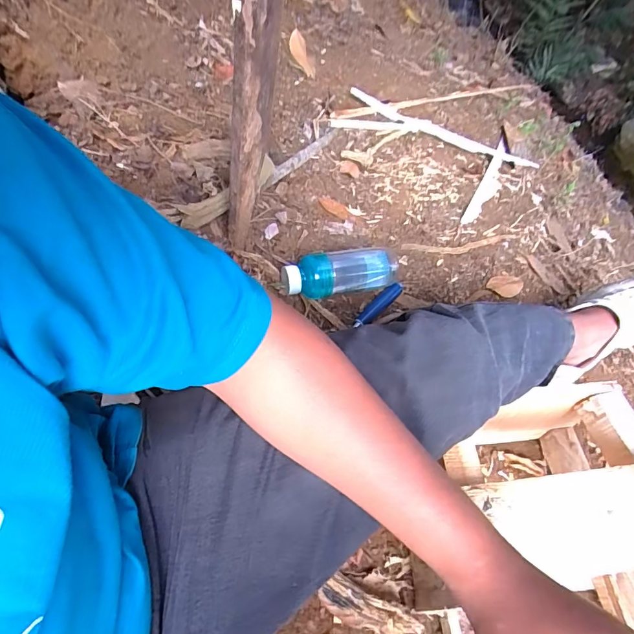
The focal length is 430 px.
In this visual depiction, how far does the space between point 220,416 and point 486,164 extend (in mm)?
1160

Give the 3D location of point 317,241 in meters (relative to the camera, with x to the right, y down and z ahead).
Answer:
(0.001, -0.142, 0.812)

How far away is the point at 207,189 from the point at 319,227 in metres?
0.226

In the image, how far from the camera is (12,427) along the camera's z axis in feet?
0.587

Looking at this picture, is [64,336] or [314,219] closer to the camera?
[64,336]

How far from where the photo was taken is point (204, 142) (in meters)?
0.791

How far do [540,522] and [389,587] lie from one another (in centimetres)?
21.9

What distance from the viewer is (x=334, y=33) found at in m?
1.764

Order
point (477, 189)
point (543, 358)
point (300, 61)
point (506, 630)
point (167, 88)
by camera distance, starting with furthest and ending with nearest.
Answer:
point (300, 61) > point (477, 189) > point (167, 88) > point (543, 358) > point (506, 630)

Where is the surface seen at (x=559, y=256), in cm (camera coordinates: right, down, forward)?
(58.2, -14.5, 103.7)

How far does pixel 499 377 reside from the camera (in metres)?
0.424

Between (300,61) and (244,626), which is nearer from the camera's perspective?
(244,626)

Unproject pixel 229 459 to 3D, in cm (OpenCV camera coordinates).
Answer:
(-6.8, 11.1, 33.7)

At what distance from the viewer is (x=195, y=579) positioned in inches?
11.58

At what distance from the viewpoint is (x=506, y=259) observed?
93.3 cm

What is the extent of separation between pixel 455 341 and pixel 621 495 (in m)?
0.248

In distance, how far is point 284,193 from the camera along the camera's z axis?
0.872m

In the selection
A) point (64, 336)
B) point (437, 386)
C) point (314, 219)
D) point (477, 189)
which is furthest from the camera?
point (477, 189)

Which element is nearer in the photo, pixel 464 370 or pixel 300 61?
pixel 464 370

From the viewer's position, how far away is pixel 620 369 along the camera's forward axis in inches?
36.76

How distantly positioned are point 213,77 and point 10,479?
1.110 m

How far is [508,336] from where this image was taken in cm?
49.2

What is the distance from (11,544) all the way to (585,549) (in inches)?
18.22
